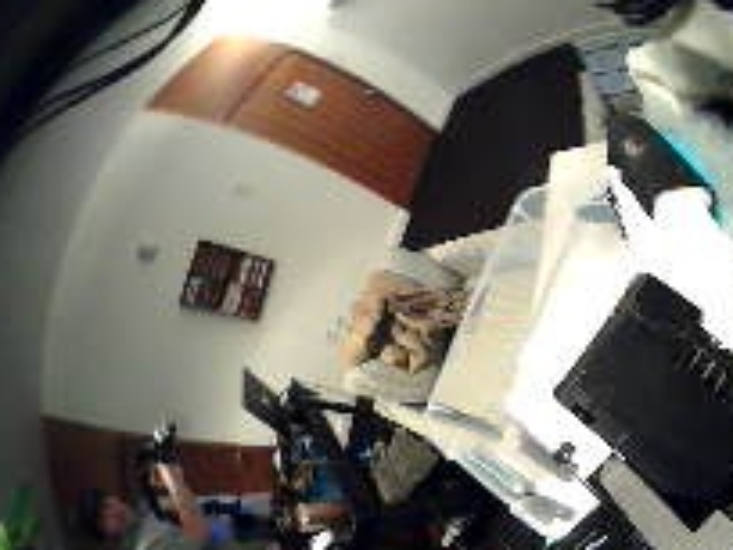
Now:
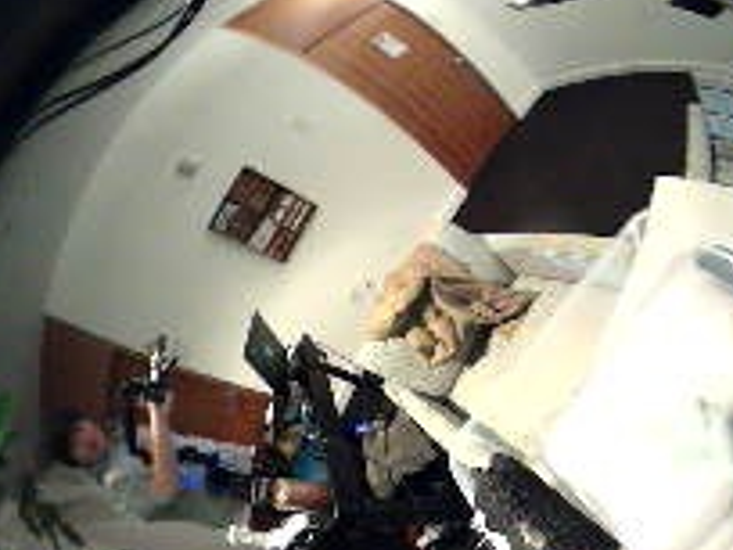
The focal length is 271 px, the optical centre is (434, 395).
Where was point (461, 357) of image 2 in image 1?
[434, 361]
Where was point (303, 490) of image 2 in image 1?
[322, 510]
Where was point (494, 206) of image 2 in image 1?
[434, 221]
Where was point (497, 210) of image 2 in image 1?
[438, 224]
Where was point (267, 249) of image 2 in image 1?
[239, 311]
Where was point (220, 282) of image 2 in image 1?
[202, 350]
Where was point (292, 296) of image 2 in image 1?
[272, 349]
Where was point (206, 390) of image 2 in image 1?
[213, 455]
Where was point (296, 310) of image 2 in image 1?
[278, 362]
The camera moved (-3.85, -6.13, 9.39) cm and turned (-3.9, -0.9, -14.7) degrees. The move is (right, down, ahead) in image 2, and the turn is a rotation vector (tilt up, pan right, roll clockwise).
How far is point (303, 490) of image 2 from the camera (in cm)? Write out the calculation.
Same point in image 1: (322, 510)
Lens distortion: too large to triangulate
Depth ≈ 65.3 cm
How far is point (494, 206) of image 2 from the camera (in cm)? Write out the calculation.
Same point in image 1: (434, 221)
Lens distortion: too large to triangulate
Depth ≈ 196.9 cm
